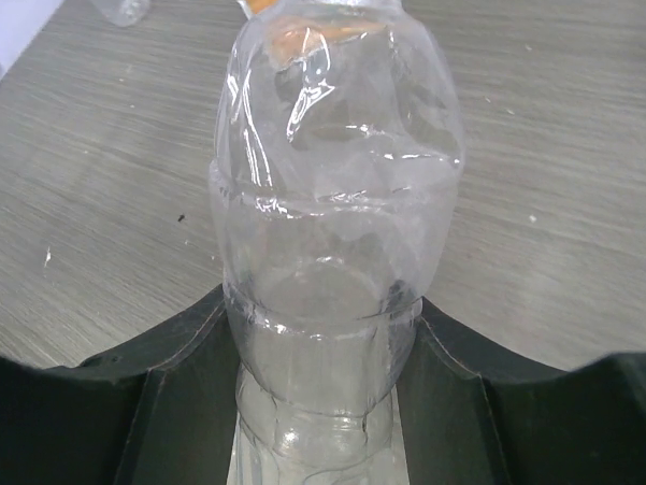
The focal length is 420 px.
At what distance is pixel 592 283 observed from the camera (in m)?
0.255

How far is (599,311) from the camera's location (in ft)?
0.815

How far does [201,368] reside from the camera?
0.303ft

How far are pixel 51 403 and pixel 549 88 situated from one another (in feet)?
1.186

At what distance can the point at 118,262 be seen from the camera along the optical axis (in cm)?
39.1

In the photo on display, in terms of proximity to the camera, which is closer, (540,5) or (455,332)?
(455,332)

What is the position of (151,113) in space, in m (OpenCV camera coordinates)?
(-0.189, -0.141, 0.459)

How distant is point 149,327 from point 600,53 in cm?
41.6

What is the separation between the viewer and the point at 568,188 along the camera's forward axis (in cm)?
28.2

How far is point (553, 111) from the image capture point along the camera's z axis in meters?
0.307

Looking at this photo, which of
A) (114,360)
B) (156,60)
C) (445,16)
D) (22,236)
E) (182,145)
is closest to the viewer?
(114,360)

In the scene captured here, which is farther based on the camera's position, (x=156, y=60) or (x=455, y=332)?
(x=156, y=60)

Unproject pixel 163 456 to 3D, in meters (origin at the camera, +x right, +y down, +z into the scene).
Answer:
(-0.028, 0.037, 0.073)

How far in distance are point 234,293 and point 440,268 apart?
0.645ft

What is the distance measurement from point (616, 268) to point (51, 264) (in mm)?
482

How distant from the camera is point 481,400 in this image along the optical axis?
0.061 meters

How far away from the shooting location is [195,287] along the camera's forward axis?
0.351m

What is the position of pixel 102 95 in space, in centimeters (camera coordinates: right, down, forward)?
(-26.6, -17.7, 50.3)

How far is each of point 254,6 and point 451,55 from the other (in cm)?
23.4

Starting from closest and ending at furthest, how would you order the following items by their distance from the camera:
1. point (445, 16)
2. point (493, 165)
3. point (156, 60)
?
point (493, 165) < point (445, 16) < point (156, 60)

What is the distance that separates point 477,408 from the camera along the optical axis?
6.2 cm

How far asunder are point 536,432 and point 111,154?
0.493 m

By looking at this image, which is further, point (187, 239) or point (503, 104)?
point (187, 239)
